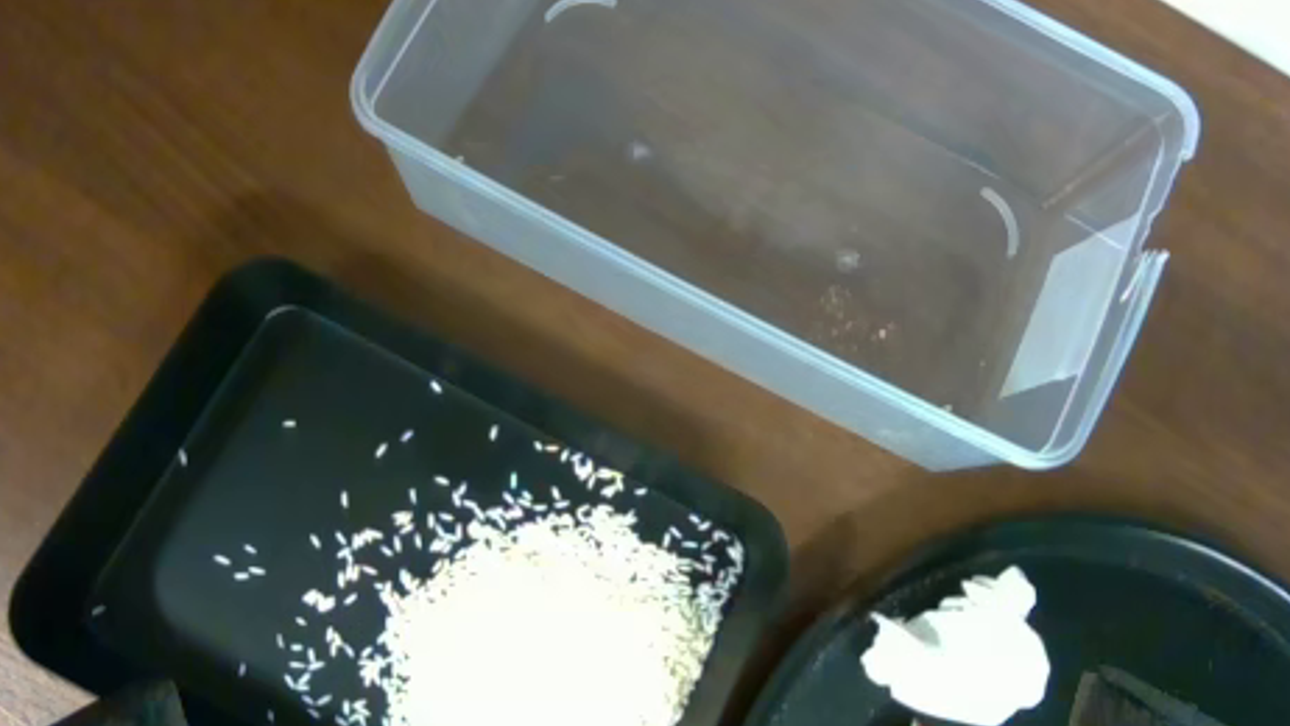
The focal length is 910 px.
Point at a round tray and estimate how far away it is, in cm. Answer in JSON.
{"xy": [1157, 607], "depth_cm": 43.2}
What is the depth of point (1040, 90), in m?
0.417
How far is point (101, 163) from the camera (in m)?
0.430
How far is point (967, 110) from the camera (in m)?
0.451
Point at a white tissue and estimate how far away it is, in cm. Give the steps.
Position in the image: (959, 663)
Edges: (889, 688), (1035, 633)
Apparent size = √((1035 - 889)² + (688 - 633)²) = 156 px
Physical size ≈ 6.5 cm
Distance = focal length × physical size / apparent size = 910 × 6.5 / 156 = 37.9 cm
